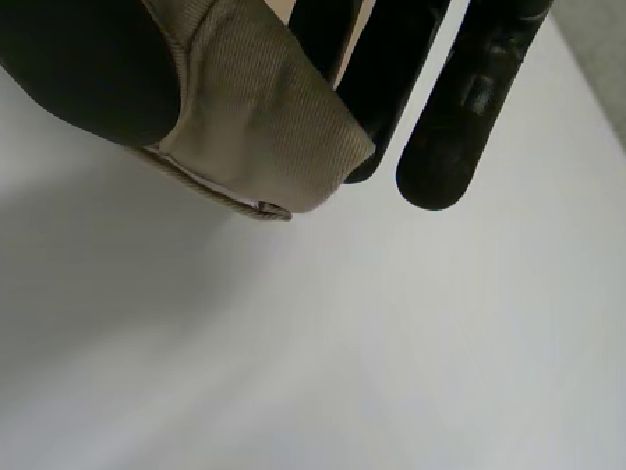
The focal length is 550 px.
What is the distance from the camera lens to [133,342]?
24.0cm

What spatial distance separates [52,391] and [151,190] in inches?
3.98

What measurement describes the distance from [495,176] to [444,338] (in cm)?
17.2

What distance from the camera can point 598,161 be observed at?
0.645m

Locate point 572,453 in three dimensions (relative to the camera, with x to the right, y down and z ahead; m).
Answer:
(0.192, 0.162, 0.437)

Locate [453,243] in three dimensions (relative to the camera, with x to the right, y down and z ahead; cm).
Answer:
(10.1, 0.5, 40.8)

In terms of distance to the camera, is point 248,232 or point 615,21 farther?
point 615,21

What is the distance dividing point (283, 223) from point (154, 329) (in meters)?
0.096

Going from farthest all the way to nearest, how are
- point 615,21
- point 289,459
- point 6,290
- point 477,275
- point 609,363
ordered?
point 615,21 > point 609,363 > point 477,275 > point 289,459 > point 6,290

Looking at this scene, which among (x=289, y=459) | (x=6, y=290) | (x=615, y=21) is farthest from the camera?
(x=615, y=21)

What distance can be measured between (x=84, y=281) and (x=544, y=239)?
40.2 cm

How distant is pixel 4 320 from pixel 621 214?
0.629 meters

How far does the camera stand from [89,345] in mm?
229

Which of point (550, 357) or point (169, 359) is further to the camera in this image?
point (550, 357)

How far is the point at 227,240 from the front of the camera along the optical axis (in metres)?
0.284

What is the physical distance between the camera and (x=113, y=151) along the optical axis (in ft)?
0.853

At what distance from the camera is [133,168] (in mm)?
263

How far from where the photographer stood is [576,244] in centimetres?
53.8

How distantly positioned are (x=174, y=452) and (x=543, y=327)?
1.066ft

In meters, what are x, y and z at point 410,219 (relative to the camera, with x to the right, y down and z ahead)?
(0.066, -0.011, 0.384)

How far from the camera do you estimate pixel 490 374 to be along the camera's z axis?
393mm

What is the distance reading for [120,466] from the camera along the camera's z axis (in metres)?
0.225

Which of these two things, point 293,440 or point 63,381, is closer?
point 63,381
